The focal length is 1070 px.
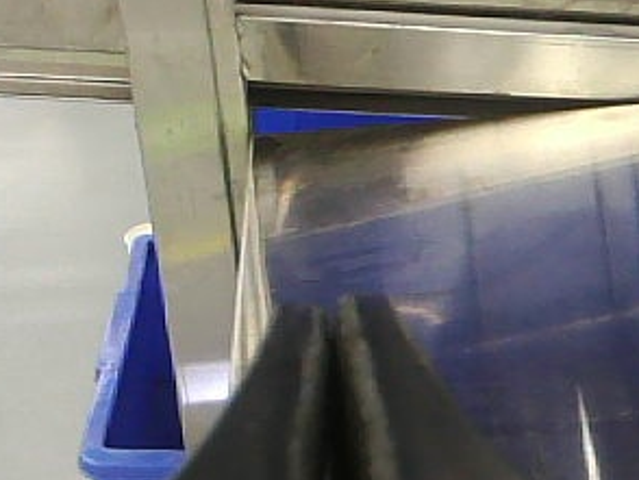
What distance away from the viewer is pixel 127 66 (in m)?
0.66

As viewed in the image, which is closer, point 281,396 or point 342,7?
point 281,396

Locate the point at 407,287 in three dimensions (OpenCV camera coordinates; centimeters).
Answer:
(3.7, 2.0, 45.5)

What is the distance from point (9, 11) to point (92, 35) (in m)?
0.05

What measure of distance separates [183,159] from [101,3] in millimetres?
106

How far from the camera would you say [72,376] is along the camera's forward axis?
1848 mm

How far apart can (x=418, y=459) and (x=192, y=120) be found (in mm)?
565

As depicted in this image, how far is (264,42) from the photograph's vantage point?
620mm

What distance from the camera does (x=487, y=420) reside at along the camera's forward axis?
37.4cm

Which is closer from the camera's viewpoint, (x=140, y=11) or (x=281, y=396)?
(x=281, y=396)

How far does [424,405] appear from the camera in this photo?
9.5cm

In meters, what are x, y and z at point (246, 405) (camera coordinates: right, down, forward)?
(-0.006, 0.014, 0.097)

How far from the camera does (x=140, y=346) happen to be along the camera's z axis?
0.97 meters

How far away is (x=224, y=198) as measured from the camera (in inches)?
25.95

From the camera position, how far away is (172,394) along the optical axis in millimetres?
1022

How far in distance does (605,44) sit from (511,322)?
266 mm

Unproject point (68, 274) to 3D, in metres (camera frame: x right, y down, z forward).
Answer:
(-0.491, 0.067, 2.146)

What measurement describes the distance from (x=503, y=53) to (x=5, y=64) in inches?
12.08

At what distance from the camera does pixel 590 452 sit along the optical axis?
0.35m

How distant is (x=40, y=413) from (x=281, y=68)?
1.27m
